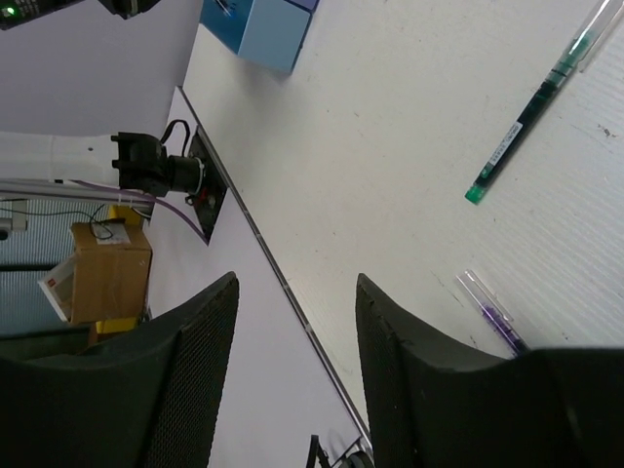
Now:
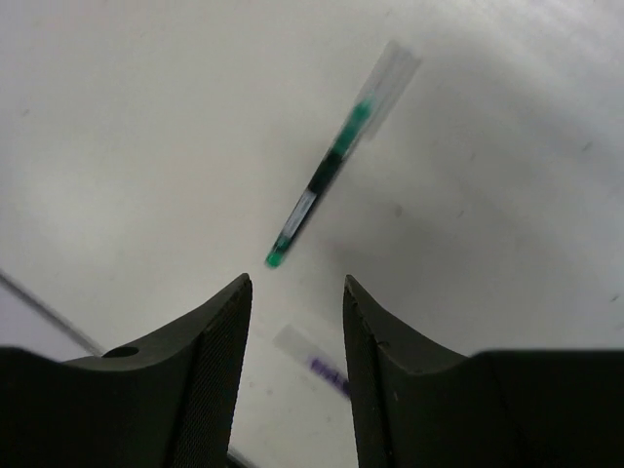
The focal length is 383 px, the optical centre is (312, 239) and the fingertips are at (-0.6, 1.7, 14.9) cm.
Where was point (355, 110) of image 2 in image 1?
[575, 44]
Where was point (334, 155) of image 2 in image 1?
[549, 84]
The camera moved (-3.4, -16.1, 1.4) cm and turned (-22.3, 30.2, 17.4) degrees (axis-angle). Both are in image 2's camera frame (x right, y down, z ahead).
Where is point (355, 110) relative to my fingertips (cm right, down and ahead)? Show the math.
In image 1: (575, 44)
Lens distortion: small
Without the rotation = (575, 44) rotated by (22.3, -30.2, -17.4) degrees = (283, -198)
Parallax in y = -198 - 110 = -308 px
Pixels from centre = -198 - 239 = -437 px
Depth = (focal length * move down - pixels from centre * move ahead) / parallax = (383 * (-16.1) - (-437) * 1.4) / (-308) = (-6166.3 - (-611.8)) / (-308) = -5554.5 / (-308) = 18.0 cm
Right of the camera = (x - centre x) * depth / focal length = (355 - 312) * 18.0 / 383 = 2.0 cm
Down from the camera = (y - centre y) * depth / focal length = (110 - 239) * 18.0 / 383 = -6.1 cm
From the fingertips = (right, down, depth) - fingertips = (2.0, -6.1, 18.0) - (-0.6, 1.7, 14.9) = (2.6, -7.8, 3.1) cm
Is that point where the fingertips would close? no
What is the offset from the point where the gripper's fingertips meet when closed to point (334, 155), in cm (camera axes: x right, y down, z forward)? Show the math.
In image 1: (549, 84)
Lens distortion: small
Without the rotation = (549, 84) rotated by (22.3, -30.2, -17.4) degrees = (267, -138)
Parallax in y = -138 - 155 = -293 px
Pixels from centre = -138 - 239 = -377 px
Depth = (focal length * move down - pixels from centre * move ahead) / parallax = (383 * (-16.1) - (-377) * 1.4) / (-293) = (-6166.3 - (-527.8)) / (-293) = -5638.5 / (-293) = 19.2 cm
Right of the camera = (x - centre x) * depth / focal length = (334 - 312) * 19.2 / 383 = 1.1 cm
Down from the camera = (y - centre y) * depth / focal length = (155 - 239) * 19.2 / 383 = -4.2 cm
From the fingertips = (right, down, depth) - fingertips = (1.1, -4.2, 19.2) - (-0.6, 1.7, 14.9) = (1.7, -5.9, 4.3) cm
Is that point where the fingertips would close? no
